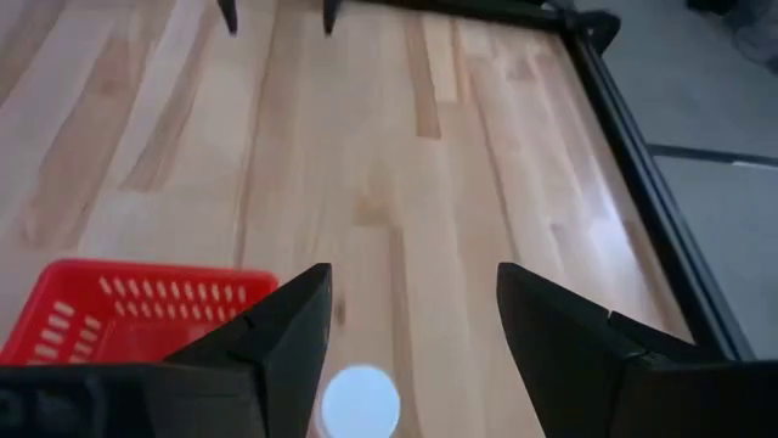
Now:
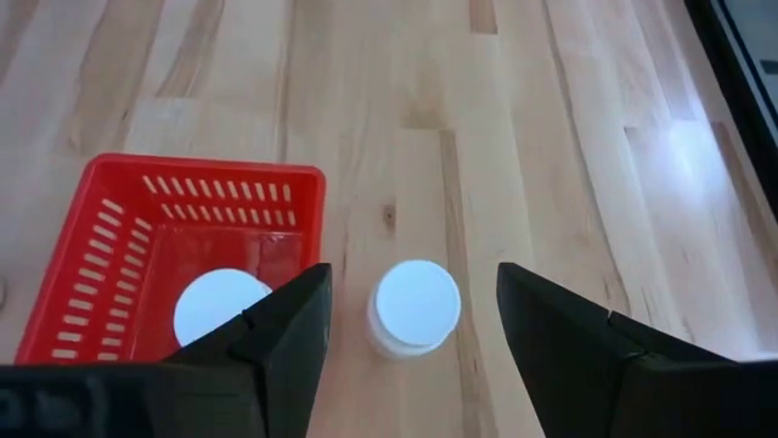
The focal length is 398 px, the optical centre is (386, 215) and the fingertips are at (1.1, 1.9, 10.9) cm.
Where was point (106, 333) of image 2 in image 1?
out of view
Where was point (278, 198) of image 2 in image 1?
[233, 298]
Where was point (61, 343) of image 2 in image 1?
out of view
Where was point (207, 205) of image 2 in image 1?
[160, 303]
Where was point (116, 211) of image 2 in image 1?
[67, 312]
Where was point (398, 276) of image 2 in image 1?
[342, 383]
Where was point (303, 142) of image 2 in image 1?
[260, 238]
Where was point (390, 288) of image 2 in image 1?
[335, 394]
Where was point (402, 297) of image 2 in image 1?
[347, 402]
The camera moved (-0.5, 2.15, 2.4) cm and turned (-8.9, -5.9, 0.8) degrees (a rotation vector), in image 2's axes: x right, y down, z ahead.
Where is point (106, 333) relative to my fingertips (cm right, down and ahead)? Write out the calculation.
Match in image 1: out of view, so can't triangulate
Estimated depth ~ 19.5 cm
Right of the camera ~ -13.9 cm
Down from the camera ~ 5.9 cm
From the fingertips = (right, down, depth) - fingertips = (-13.9, 5.9, 19.5) - (1.1, 1.9, 10.9) = (-15.0, 4.0, 8.6) cm
Between the fingers? no
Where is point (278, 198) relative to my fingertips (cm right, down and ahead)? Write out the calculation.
Match in image 1: (233, 298)
Lens distortion: small
With the camera's turn undone = (233, 298) rotated by (8.9, 5.9, -0.8) degrees = (282, 235)
Parallax in y = 235 - 198 = 37 px
Pixels from centre = 235 - 215 = 20 px
Depth = (focal length * move down - pixels from centre * move ahead) / parallax = (398 * 2.15 - 20 * 2.4) / 37 = (855.7 - 48) / 37 = 807.7 / 37 = 21.8 cm
Right of the camera = (x - centre x) * depth / focal length = (278 - 386) * 21.8 / 398 = -5.9 cm
Down from the camera = (y - centre y) * depth / focal length = (198 - 215) * 21.8 / 398 = -0.9 cm
From the fingertips = (right, down, depth) - fingertips = (-5.9, -0.9, 21.8) - (1.1, 1.9, 10.9) = (-7.0, -2.8, 10.9) cm
Between the fingers? no
